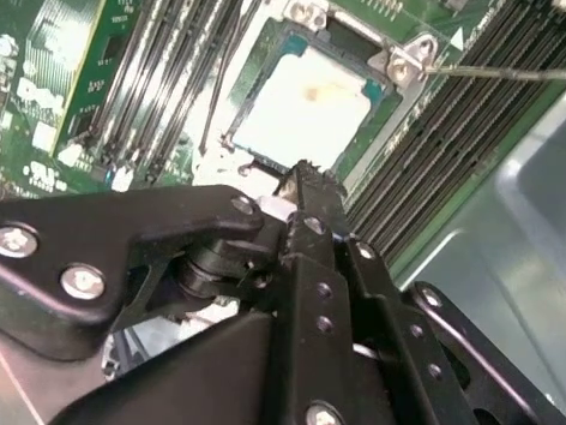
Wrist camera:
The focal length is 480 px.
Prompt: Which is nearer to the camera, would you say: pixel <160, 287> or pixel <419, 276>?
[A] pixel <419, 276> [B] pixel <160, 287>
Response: [B] pixel <160, 287>

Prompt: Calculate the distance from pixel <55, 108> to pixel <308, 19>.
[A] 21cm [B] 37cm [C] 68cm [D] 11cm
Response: [D] 11cm

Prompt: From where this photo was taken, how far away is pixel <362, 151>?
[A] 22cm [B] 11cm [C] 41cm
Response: [A] 22cm

